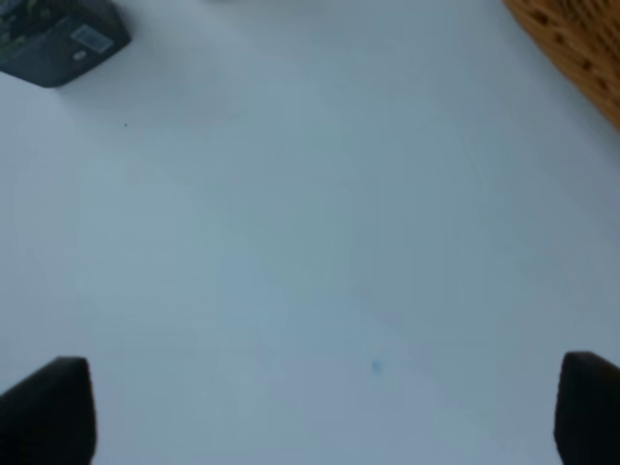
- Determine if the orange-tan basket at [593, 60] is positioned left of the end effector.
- nope
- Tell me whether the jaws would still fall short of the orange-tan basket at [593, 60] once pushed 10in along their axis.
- nope
